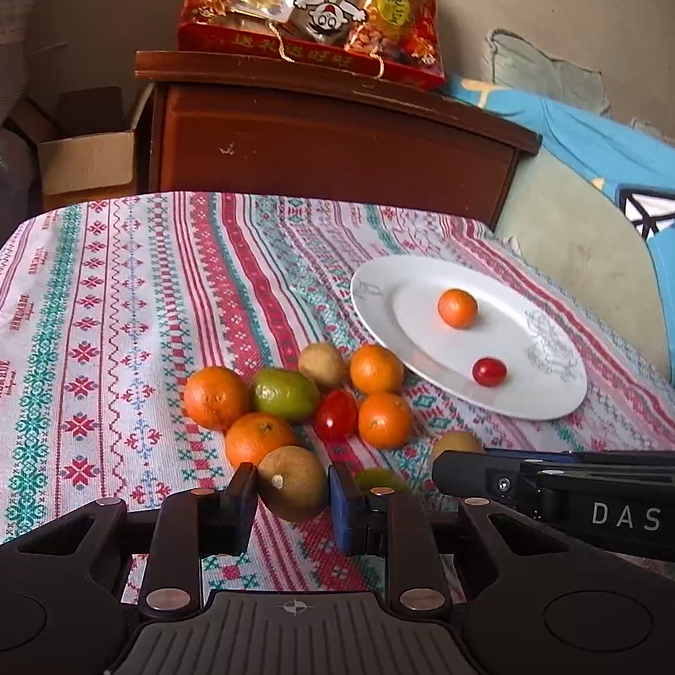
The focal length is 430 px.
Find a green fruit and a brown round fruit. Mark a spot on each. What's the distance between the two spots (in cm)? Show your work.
Green fruit: pixel (286, 392), depth ≈ 21.4 cm
Brown round fruit: pixel (292, 481), depth ≈ 14.1 cm
Gap in the image plane ≈ 2.6 cm
Depth gap = 21.4 - 14.1 = 7.3 cm
Distance = sqrt(gap in the image plane^2 + depth gap^2) = sqrt(2.6^2 + 7.3^2) = 7.7 cm
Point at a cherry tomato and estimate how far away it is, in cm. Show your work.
Pixel: (334, 413)
Edge pixels: (335, 390), (335, 441)
Size in pixels = 441 - 390 = 51 px
Actual size ≈ 2.7 cm
Depth = focal length * actual size / size in pixels = 430 * 2.7 / 51 = 22.8 cm
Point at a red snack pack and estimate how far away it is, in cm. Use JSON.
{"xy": [312, 20], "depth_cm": 45.5}
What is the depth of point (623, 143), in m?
0.337
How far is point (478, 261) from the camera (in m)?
0.456
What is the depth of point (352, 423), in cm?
22.0
